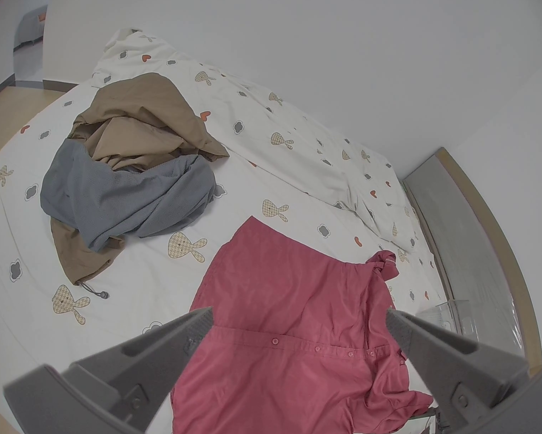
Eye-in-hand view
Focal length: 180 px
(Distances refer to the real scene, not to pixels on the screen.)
**Question:** For the log: distance between point column 165, row 111 and point column 278, row 86? Round it. Spell it out.
**Answer:** seventy centimetres

**Question:** I want to know how far point column 228, row 263 is from point column 436, row 235. Round it. Spell it out.
**Answer:** one hundred twenty-one centimetres

**Question:** What's the depth of point column 143, row 153 in this frame? Round it. Spell it out.
**Answer:** twenty-nine centimetres

**Question:** please estimate depth for point column 165, row 111
Round it. Spell it out.
**Answer:** thirty-three centimetres

**Question:** What's the camera's distance to point column 362, row 152? Round it. Spell it out.
**Answer:** ninety-six centimetres

**Question:** How far apart, point to point, are point column 143, row 153 and point column 306, row 116? Round it. Spell it out.
**Answer:** eighty-two centimetres

**Question:** How far away does point column 278, row 86 sit from the point where this was shot? Round it. Spell it out.
**Answer:** eighty-two centimetres

